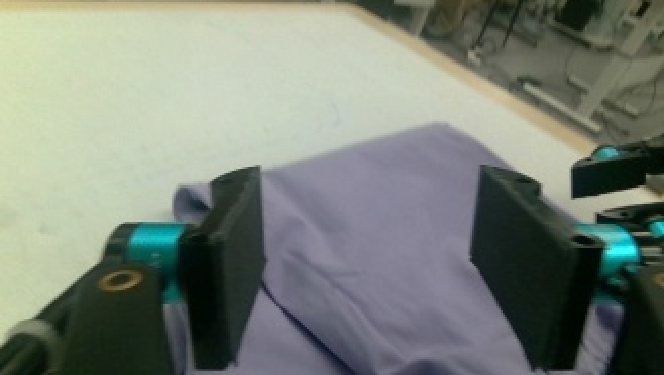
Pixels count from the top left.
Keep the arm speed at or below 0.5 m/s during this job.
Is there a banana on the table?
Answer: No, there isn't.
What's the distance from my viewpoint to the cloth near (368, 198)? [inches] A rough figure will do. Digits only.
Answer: 9
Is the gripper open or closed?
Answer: Open.
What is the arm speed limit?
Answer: The arm speed limit is 0.5 m/s.
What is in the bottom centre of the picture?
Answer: A purple-grey cloth.
